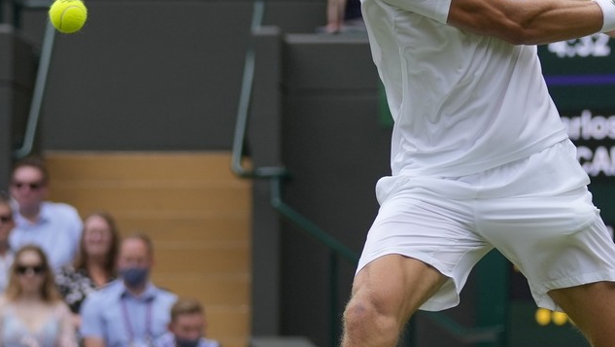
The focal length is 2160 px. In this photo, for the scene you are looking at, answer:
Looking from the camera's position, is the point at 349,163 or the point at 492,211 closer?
the point at 492,211

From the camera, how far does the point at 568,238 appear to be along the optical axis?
18.5 feet

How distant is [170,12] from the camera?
55.5ft

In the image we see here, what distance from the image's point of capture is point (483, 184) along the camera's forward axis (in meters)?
5.70

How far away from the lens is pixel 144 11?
1696cm

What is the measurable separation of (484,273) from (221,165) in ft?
12.2

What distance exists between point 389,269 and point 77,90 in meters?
11.7

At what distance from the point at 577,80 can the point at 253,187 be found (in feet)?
12.1

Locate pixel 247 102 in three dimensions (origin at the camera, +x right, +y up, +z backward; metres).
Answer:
(-0.43, 0.51, -15.60)

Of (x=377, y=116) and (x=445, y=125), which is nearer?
(x=445, y=125)

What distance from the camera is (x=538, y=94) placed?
5850mm

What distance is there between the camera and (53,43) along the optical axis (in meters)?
17.0

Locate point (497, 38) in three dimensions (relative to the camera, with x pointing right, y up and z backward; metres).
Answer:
(0.50, 0.36, -5.71)

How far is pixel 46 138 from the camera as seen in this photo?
55.9 feet

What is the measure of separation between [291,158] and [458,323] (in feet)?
5.79

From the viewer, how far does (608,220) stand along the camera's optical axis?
12808 millimetres

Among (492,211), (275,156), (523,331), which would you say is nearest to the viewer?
(492,211)

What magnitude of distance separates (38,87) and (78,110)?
838 millimetres

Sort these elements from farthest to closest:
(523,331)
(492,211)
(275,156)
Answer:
(275,156)
(523,331)
(492,211)

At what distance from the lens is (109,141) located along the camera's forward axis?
670 inches

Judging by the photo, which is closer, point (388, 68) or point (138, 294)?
point (388, 68)

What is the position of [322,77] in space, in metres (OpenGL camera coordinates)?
(0.11, 0.71, -16.03)

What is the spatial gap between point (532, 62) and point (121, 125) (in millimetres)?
11283
